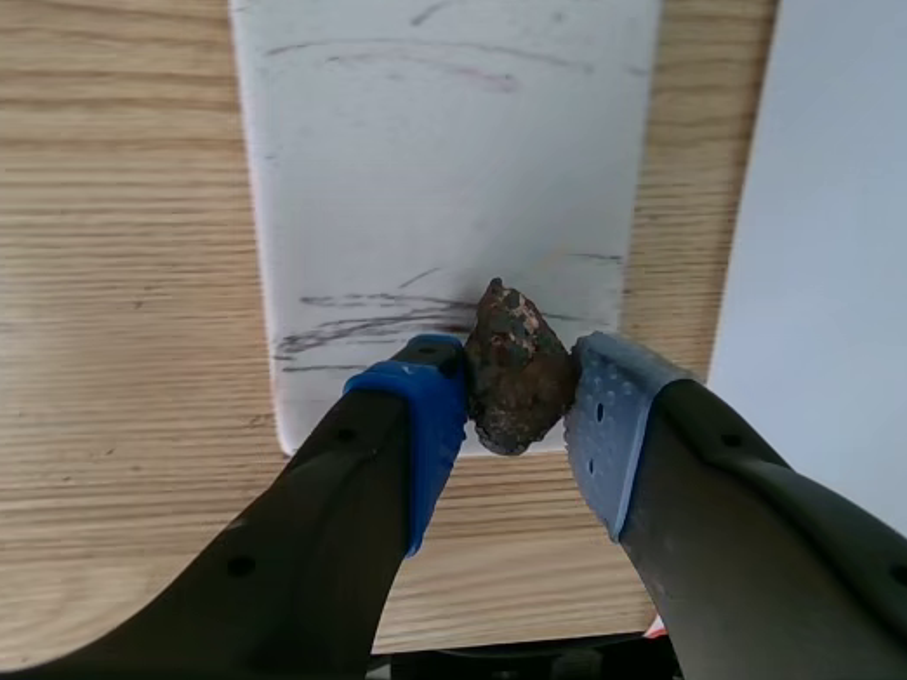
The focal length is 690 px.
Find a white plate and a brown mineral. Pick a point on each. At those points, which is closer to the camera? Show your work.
White plate: at (435, 143), depth ≈ 9.8 cm
Brown mineral: at (515, 371), depth ≈ 12.5 cm
Compare the depths: 9.8 < 12.5
Closer: white plate
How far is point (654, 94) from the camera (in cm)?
11.1
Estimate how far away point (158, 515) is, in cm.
13.9
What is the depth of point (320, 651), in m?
0.086
